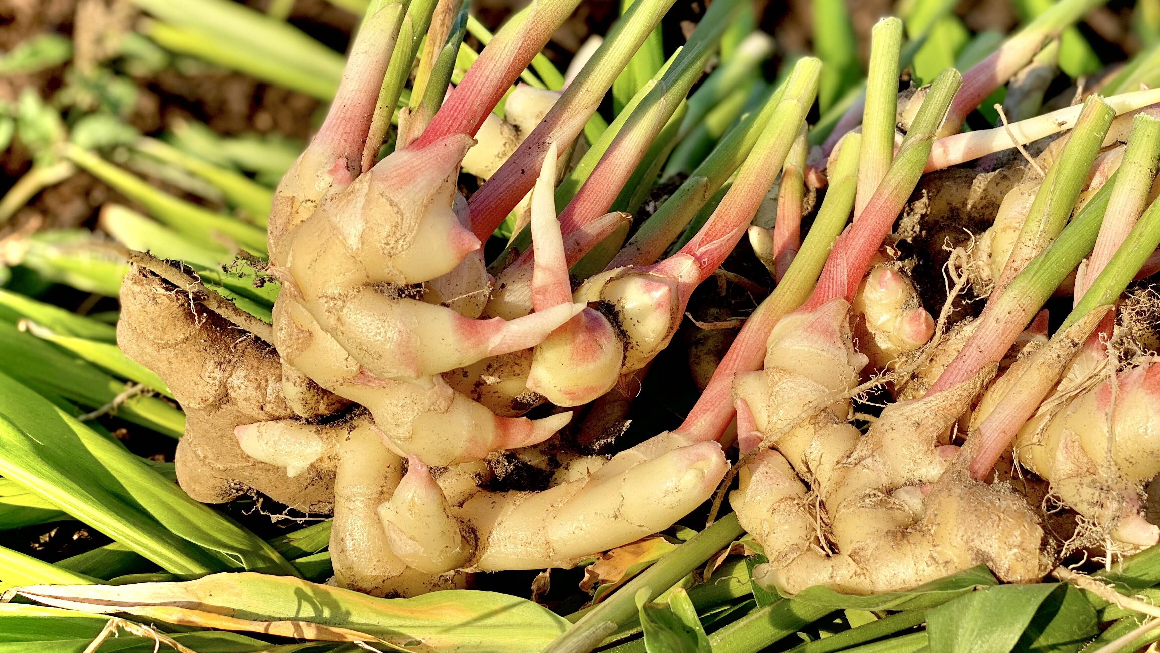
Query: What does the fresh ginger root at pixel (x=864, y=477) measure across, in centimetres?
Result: 7.1cm
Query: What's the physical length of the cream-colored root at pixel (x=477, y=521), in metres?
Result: 0.122m
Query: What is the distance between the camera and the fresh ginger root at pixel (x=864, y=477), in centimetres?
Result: 43.5cm
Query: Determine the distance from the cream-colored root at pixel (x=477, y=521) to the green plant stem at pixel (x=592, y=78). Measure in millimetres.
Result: 122mm
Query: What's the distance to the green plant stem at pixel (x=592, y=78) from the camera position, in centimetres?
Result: 46.3cm
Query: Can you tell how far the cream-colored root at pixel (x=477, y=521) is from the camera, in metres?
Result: 0.459m
